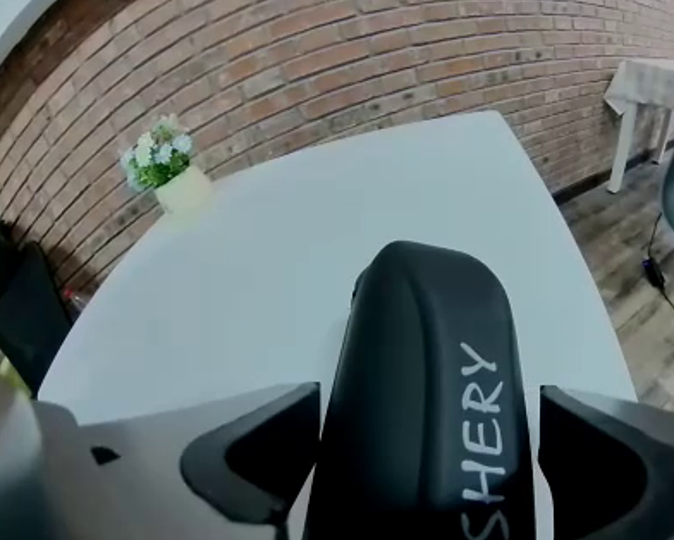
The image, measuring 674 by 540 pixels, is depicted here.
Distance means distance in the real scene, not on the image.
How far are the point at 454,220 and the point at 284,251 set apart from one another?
0.179 m

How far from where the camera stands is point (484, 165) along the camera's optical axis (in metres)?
0.244

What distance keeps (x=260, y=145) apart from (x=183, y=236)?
1.300 ft

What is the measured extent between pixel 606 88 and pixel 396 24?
3.605ft

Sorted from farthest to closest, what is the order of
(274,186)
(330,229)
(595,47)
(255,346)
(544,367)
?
(595,47) → (274,186) → (330,229) → (255,346) → (544,367)

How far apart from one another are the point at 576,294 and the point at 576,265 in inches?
0.97

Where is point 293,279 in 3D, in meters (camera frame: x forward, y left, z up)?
(0.251, 0.041, -0.009)

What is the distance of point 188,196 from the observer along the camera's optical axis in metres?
0.519

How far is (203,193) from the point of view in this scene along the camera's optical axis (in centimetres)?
54.2

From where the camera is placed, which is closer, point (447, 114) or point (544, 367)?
point (544, 367)

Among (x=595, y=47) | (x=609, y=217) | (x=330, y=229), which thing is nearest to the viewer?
(x=330, y=229)

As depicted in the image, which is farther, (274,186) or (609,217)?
(609,217)

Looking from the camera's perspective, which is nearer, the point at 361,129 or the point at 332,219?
the point at 332,219

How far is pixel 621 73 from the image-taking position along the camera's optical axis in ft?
1.732

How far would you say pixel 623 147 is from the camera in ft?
2.371

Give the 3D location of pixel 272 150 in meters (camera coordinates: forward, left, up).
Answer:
(0.755, 0.202, 0.345)

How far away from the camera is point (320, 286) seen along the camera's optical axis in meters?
0.227

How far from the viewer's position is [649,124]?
0.732 m

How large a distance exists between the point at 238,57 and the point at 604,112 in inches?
62.01

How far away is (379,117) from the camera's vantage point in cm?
72.9

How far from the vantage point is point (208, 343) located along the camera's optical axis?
24.6cm

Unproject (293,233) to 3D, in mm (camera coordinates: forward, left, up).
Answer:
(311, 51, 42)

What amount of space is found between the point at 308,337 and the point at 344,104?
28.74 inches
